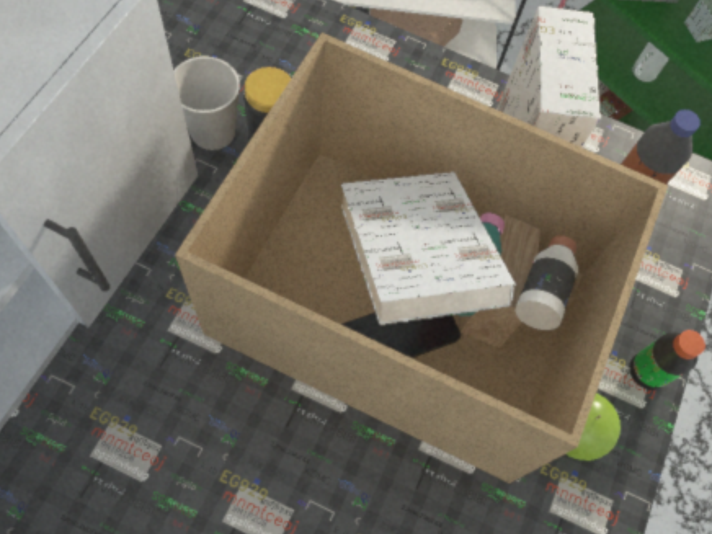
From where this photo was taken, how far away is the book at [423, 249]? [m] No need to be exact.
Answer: About 0.74 metres from the camera.
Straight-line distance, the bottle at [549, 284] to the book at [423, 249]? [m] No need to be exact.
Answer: About 0.14 metres apart.
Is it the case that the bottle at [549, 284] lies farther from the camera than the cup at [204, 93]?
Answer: no
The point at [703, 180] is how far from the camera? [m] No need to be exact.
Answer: I'd say 1.02 metres.
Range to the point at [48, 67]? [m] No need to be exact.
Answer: The camera is 0.62 metres from the point at [48, 67].
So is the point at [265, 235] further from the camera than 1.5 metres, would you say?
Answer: no
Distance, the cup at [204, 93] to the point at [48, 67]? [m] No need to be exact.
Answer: Just about 0.36 metres.
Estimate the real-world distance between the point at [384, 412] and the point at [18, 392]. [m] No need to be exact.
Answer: approx 0.41 metres
